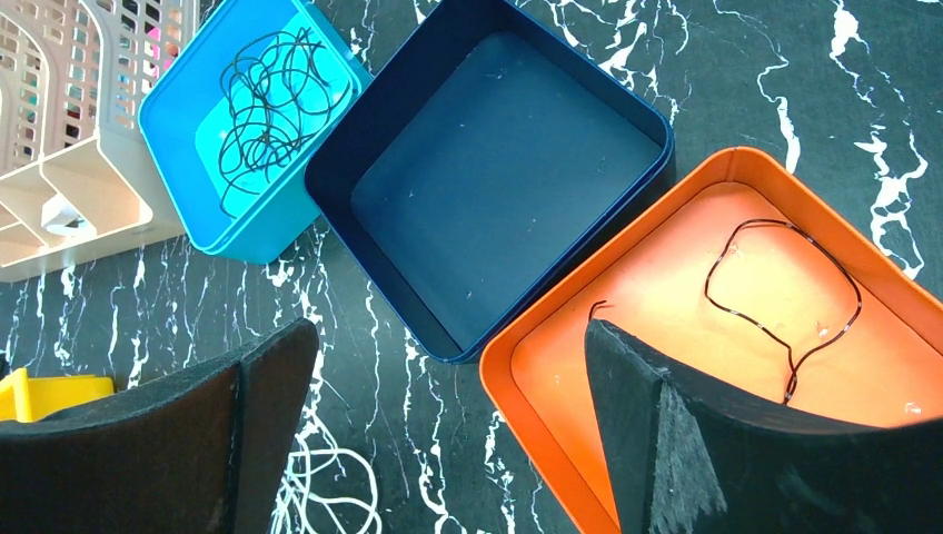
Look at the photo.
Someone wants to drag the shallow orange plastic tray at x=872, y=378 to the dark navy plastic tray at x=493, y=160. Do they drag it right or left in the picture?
Left.

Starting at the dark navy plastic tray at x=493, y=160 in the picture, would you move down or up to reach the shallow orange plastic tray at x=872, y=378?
Down.

